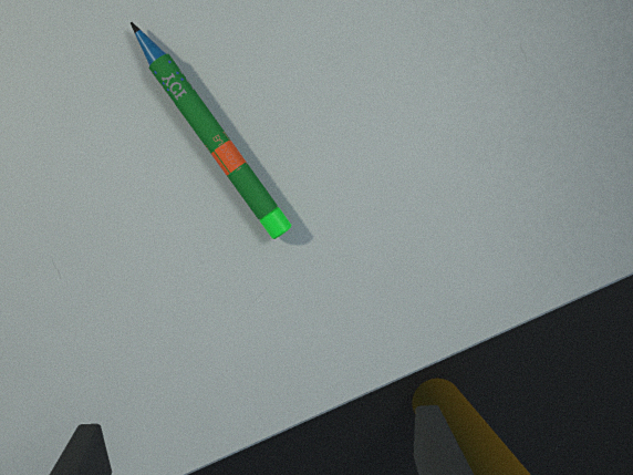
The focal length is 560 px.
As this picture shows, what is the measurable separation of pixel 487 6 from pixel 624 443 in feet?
3.363

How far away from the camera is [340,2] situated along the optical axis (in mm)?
310

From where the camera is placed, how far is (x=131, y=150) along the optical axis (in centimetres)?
31.0

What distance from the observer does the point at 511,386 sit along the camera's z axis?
1.037m

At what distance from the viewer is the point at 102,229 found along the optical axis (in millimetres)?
314

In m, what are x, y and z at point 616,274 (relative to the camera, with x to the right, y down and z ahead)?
(0.177, 0.022, 0.337)

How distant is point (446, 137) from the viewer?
0.322m

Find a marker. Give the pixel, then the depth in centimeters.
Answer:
(213, 136), 29.9 centimeters

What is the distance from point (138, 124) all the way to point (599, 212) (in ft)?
0.883

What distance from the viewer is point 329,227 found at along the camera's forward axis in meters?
0.322

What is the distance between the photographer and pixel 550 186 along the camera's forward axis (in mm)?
329

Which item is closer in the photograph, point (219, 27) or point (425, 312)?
point (219, 27)

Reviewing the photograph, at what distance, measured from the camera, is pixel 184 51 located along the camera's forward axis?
0.306 meters

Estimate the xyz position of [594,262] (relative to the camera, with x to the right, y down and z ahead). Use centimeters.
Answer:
(16.3, 1.5, 33.5)

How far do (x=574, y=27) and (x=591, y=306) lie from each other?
0.829 meters

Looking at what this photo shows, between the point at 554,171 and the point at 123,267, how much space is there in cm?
25.5
